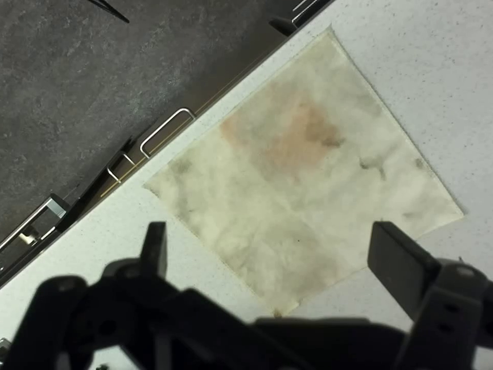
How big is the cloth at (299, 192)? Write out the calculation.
True size ≈ 28.7 cm
Edge pixels: (216, 252), (396, 122)
Size in the image = sqrt((396 - 216)^2 + (252 - 122)^2) = 222 px
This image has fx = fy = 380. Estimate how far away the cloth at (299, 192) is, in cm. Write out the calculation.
Distance = focal length * true size / size in the image = 380 * 28.7 / 222 = 49.1 cm
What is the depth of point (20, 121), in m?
1.457
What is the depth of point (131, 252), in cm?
57.0
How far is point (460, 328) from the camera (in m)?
0.085
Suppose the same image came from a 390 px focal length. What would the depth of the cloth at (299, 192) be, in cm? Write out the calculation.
Distance = focal length * true size / size in the image = 390 * 28.7 / 222 = 50.4 cm
